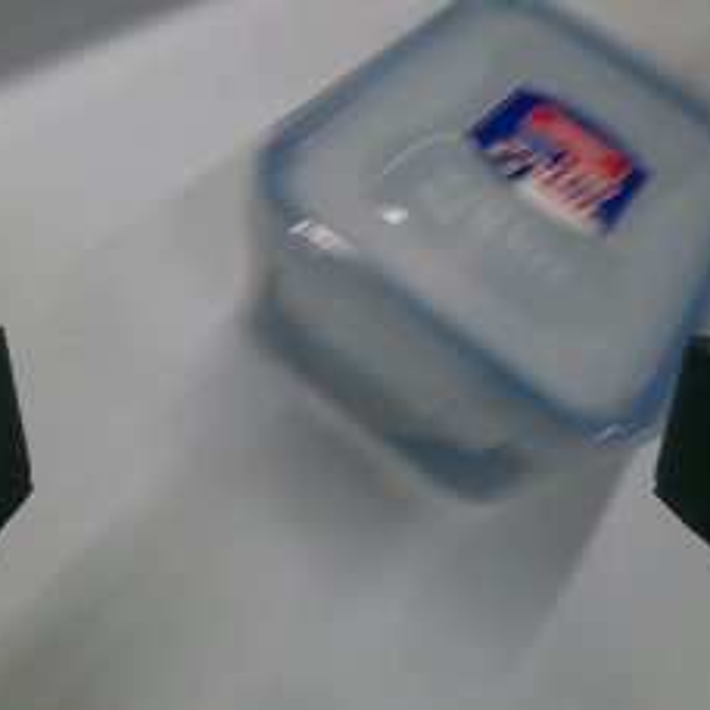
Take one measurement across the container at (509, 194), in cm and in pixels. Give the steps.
True size: about 12.1 cm
Opposite edges: (372, 424), (616, 44)
Size in the image = sqrt((616 - 372)^2 + (424 - 44)^2) = 452 px
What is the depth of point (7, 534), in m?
0.132
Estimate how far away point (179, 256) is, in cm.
17.6
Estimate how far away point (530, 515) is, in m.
0.161
